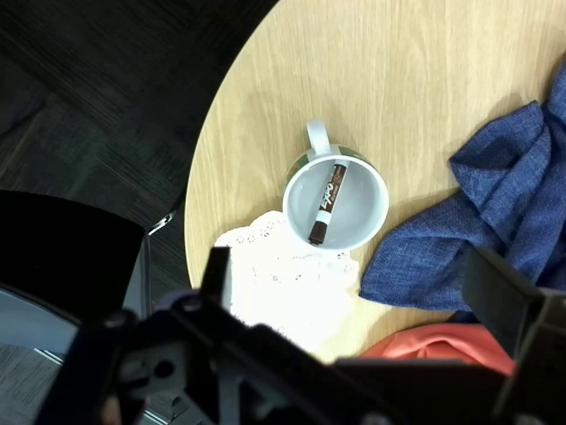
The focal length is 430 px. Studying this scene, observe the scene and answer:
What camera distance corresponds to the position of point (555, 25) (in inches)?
19.78

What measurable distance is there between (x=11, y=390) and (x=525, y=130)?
6.412 feet

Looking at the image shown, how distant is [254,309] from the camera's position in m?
0.634

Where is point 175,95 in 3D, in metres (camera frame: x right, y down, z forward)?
(-0.306, -0.333, 1.225)

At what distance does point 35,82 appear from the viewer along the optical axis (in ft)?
3.930

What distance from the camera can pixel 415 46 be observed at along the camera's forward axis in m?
0.507

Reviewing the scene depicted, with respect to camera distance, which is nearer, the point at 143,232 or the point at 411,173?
the point at 411,173

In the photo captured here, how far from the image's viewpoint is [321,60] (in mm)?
511

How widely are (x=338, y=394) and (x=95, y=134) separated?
52.72 inches

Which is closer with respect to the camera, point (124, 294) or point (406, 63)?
point (406, 63)

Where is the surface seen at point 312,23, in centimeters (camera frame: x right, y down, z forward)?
(3.3, -21.4, 49.5)

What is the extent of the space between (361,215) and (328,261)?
91 mm

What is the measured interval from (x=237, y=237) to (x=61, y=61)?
930mm

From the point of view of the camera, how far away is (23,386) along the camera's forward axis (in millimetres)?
1666

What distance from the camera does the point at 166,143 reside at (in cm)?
127.8

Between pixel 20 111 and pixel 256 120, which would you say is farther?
pixel 20 111

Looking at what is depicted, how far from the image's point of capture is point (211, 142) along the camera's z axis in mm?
544
